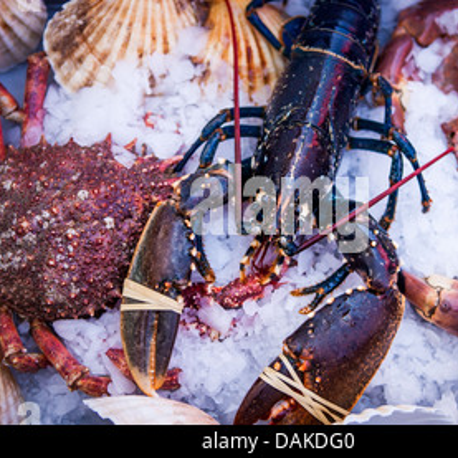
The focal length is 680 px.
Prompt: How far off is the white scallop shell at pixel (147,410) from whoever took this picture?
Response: 45.4 cm

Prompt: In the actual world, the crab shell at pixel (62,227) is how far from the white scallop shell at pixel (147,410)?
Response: 14.2 cm

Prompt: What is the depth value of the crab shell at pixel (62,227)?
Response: 47.9 cm

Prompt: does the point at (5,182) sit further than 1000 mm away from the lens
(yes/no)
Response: no

